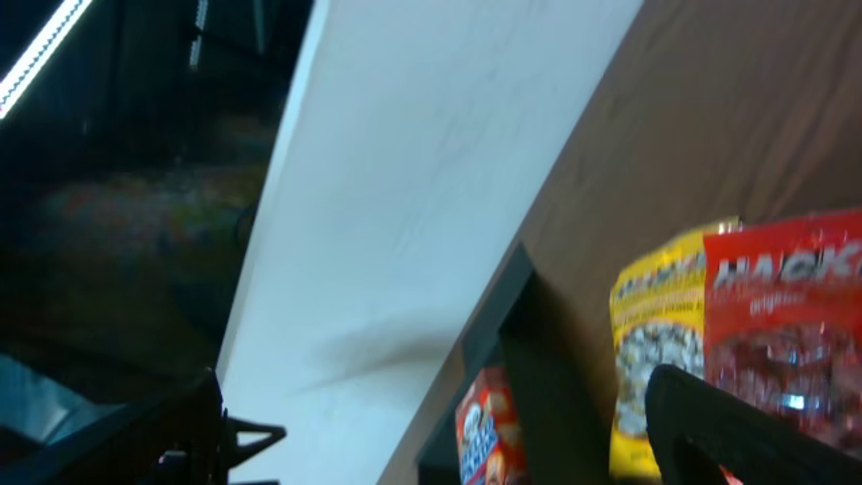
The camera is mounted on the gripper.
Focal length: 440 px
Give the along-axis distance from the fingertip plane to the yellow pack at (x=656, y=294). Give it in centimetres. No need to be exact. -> 19 centimetres
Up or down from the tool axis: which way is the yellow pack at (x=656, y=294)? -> down
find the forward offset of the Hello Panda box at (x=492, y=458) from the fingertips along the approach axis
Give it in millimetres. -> 145 millimetres
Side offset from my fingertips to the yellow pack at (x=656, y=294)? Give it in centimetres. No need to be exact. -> 16 centimetres to the right
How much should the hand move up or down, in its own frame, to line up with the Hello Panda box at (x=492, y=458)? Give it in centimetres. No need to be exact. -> 20 centimetres down
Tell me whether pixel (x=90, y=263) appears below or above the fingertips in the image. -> above
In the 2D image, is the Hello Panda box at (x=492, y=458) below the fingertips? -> yes
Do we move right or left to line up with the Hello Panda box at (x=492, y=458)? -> right
